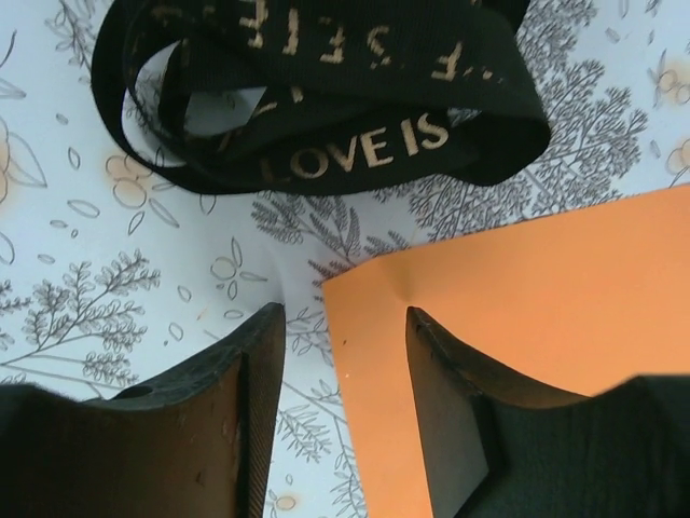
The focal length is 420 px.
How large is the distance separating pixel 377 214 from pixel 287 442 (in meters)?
0.103

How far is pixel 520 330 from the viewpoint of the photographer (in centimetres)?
17.4

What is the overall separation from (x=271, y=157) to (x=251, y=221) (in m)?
0.026

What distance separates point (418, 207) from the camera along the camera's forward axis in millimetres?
147

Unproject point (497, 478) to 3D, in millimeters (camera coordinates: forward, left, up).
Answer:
(60, -22, -31)

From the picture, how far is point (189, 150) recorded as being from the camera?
0.396ft

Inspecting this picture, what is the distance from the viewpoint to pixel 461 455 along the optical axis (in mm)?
74

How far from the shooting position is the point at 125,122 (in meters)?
0.122

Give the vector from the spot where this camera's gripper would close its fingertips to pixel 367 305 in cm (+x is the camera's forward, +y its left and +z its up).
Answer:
(0.8, -0.8, 0.2)

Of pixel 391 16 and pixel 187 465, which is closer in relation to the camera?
pixel 187 465

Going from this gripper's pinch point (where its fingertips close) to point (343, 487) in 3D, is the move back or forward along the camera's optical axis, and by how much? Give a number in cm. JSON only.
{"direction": "forward", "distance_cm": 4.1}

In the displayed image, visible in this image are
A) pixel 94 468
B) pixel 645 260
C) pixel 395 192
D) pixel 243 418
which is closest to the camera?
pixel 94 468

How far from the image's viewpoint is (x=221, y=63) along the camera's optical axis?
0.101 m

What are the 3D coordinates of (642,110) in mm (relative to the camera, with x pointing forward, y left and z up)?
(147, -106, 52)

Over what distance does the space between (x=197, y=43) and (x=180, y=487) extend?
9.4 cm

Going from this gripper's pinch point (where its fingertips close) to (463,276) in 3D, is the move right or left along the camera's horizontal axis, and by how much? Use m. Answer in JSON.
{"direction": "right", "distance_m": 0.045}

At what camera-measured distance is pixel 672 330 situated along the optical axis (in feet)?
0.615

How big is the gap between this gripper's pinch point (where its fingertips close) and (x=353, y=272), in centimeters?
1.5

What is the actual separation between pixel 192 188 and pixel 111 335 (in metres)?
0.061

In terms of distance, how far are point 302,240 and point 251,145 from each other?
43 mm

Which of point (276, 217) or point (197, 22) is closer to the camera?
point (197, 22)

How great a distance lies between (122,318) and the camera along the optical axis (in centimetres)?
14.4

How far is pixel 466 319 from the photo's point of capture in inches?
6.58

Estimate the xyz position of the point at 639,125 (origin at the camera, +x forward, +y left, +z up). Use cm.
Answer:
(14.9, -10.7, 4.8)

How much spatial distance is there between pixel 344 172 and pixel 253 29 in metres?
0.044

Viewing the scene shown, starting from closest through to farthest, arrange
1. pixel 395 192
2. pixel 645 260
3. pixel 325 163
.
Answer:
pixel 325 163, pixel 395 192, pixel 645 260

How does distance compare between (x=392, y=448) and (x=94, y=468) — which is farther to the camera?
(x=392, y=448)
